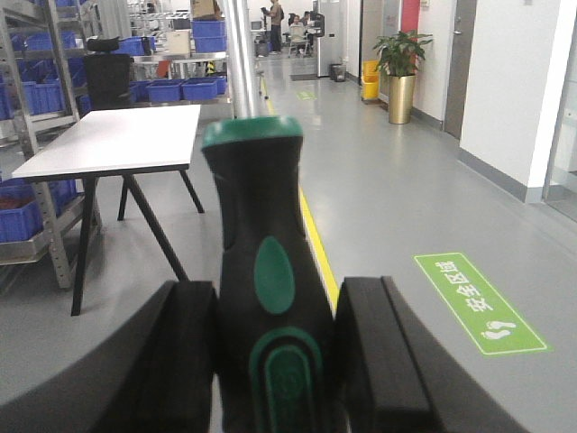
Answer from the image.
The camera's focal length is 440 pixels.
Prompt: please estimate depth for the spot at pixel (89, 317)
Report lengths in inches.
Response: Roughly 74.7 in

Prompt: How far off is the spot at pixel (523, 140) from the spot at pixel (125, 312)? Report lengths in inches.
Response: Roughly 96.2 in

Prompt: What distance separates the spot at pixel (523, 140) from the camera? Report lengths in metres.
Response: Roughly 2.736 m

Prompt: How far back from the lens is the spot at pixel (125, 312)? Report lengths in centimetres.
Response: Roughly 189.6 cm

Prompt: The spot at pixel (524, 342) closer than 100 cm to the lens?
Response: No

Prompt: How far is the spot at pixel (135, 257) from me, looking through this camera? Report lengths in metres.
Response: Roughly 2.342 m

